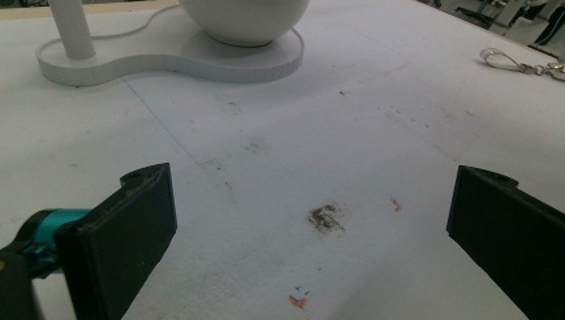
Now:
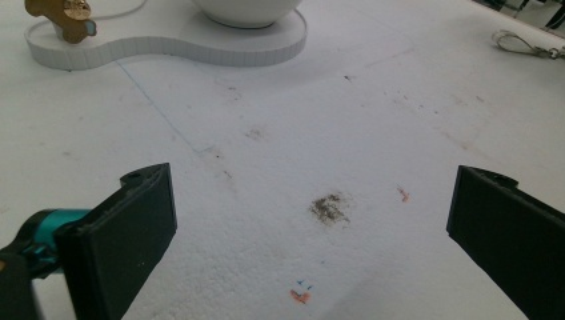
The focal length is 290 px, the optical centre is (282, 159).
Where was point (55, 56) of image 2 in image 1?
[64, 73]
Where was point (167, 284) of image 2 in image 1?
[170, 290]
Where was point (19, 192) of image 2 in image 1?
[29, 202]
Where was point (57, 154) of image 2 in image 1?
[66, 165]
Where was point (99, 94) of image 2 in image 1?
[105, 108]
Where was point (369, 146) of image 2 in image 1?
[364, 158]
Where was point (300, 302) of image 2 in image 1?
[298, 307]
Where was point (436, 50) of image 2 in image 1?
[427, 66]
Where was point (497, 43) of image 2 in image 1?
[485, 60]
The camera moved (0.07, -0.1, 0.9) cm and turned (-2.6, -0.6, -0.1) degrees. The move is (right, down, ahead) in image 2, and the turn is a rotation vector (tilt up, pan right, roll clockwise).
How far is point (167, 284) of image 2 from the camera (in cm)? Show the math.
In image 1: (170, 290)
Lens distortion: small
With the camera's turn undone = (170, 290) rotated by (2.6, 0.6, 0.1) degrees = (175, 274)
Disparity in y = 274 − 284 = -10 px
Pixels from centre = 274 − 159 = 115 px
Depth = (focal length × move down − pixels from centre × move ahead) ÷ disparity = (290 × (-0.1) − 115 × 0.9) ÷ (-10) = (-29 − 103.5) ÷ (-10) = -132.5 ÷ (-10) = 13.2 cm
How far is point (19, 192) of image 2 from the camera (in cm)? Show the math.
In image 1: (29, 202)
Lens distortion: small
With the camera's turn undone = (29, 202) rotated by (2.6, 0.6, 0.1) degrees = (36, 188)
Disparity in x = 36 − 19 = 17 px
Pixels from centre = 36 − 282 = -246 px
Depth = (focal length × move right − pixels from centre × move ahead) ÷ disparity = (290 × 0.07 − (-246) × 0.9) ÷ 17 = (20.3 − (-221.4)) ÷ 17 = 241.7 ÷ 17 = 14.2 cm
